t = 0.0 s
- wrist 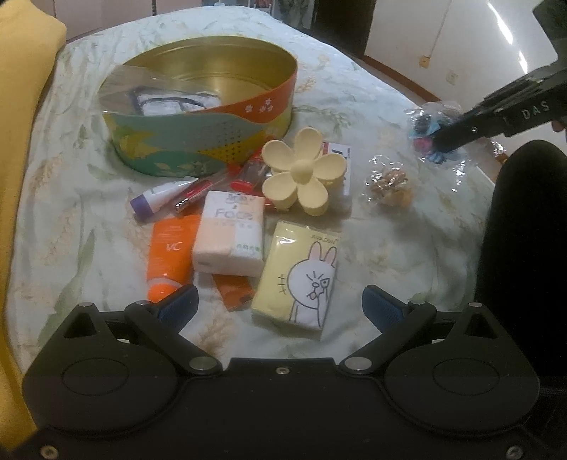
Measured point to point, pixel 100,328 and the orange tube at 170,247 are fifteen centimetres apart.
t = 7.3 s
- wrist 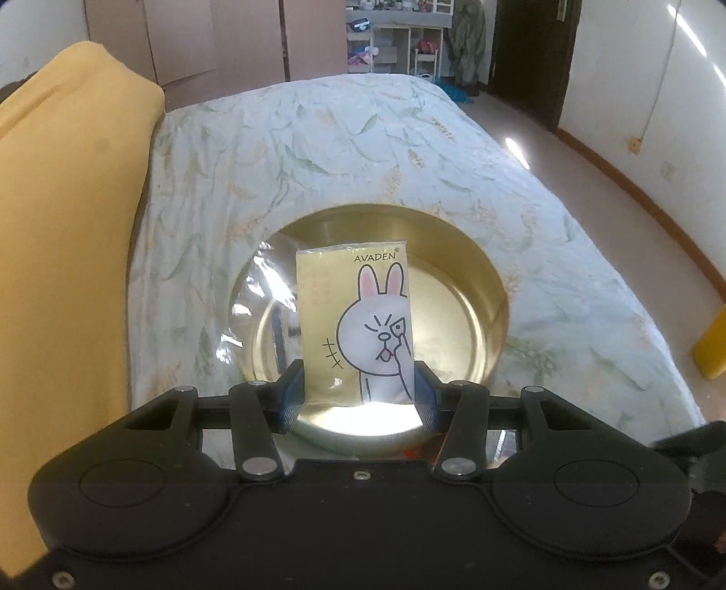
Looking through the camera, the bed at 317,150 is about sixty-one centimetres away.
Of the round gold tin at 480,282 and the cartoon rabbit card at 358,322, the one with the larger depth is the round gold tin.
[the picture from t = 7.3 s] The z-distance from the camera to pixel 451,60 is two hundred forty-two centimetres.
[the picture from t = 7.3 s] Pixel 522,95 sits two hundred twenty centimetres from the camera.
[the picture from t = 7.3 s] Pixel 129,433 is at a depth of six centimetres.
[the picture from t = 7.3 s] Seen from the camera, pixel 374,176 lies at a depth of fifty-five centimetres.
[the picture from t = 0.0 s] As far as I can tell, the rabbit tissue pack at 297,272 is nineteen centimetres from the camera.
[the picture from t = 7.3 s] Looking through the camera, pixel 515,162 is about sixty-one centimetres away.
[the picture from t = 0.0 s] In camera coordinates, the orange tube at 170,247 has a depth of twenty-one centimetres.
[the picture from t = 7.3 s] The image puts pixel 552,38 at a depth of one hundred sixty-three centimetres.
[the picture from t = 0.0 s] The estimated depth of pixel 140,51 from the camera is forty-nine centimetres.
